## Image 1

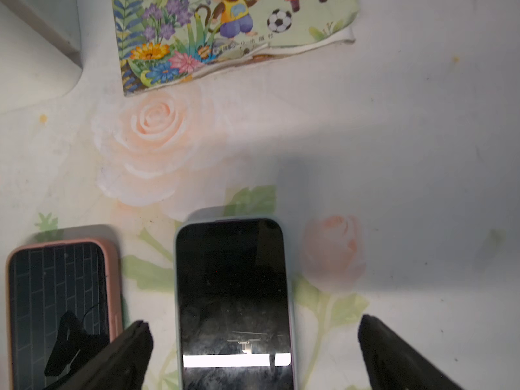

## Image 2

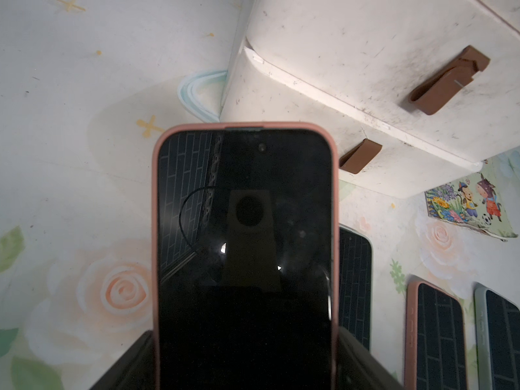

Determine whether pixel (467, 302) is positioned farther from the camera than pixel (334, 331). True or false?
true
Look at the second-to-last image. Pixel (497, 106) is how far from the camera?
6.2 inches
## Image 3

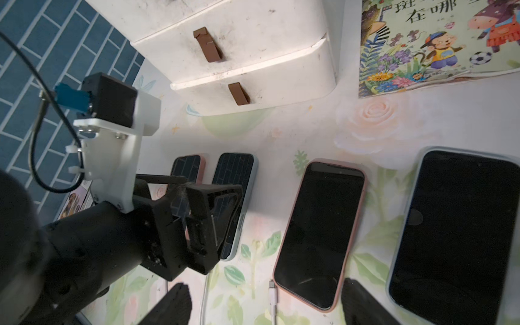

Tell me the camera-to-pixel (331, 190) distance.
9.6 inches
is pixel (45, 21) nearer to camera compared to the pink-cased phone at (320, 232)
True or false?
false
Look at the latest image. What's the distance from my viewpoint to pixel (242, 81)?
11.9 inches
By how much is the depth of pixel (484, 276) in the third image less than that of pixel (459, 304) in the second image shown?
4.2 inches
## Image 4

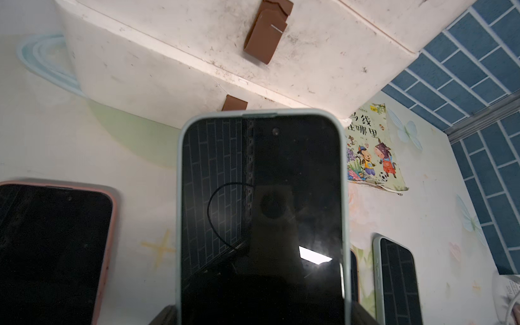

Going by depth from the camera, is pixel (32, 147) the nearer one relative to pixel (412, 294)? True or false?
true
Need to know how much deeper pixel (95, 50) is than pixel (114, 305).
0.9 inches
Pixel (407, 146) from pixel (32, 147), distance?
22.9 inches
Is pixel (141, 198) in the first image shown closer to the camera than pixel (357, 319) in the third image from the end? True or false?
true
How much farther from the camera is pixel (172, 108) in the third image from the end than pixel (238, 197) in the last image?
5.0 inches
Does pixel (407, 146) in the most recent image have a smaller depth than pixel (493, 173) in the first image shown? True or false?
false
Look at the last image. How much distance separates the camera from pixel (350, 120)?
9.7 inches
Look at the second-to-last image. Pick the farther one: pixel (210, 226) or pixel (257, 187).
pixel (257, 187)
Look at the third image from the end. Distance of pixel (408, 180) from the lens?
10.3 inches
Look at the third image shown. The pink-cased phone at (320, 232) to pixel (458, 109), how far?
7.7 inches
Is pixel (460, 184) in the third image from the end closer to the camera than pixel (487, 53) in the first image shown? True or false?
false
